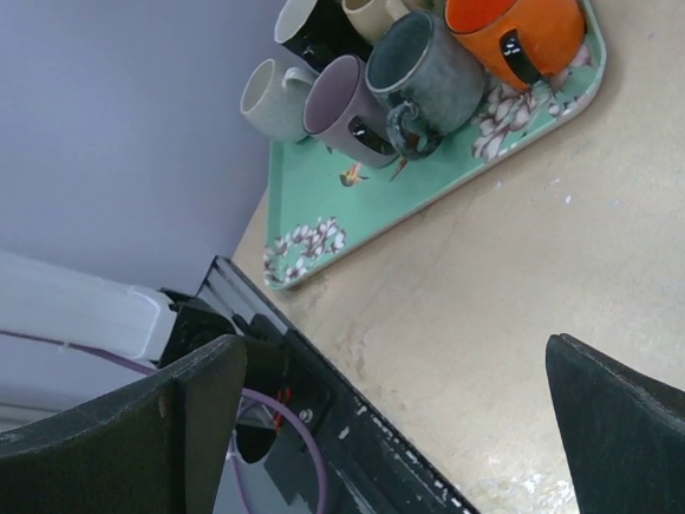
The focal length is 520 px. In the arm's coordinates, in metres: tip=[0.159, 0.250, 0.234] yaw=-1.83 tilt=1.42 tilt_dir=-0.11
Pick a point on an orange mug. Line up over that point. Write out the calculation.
Orange mug: pixel (521, 34)
Where the gripper would land: (666, 443)
Gap right in the picture ≈ -0.013 m
Gap up in the picture ≈ 0.288 m
Picture right, in the arm's axes = (cos(yaw), sin(yaw)) = (cos(-1.83), sin(-1.83)) = (-0.256, -0.967)
Picture up, in the arm's axes = (-sin(yaw), cos(yaw)) = (0.967, -0.256)
Move = gap right × picture right + gap up × picture up = -0.013 × (-0.256, -0.967) + 0.288 × (0.967, -0.256) = (0.282, -0.061) m
New position = tip + move = (0.159, 0.250) + (0.282, -0.061) = (0.441, 0.189) m
Distance to move = √(0.282² + (-0.061)²) = 0.289 m
Lined up already (within 0.02 m)? 0.289 ≥ 0.02, so no
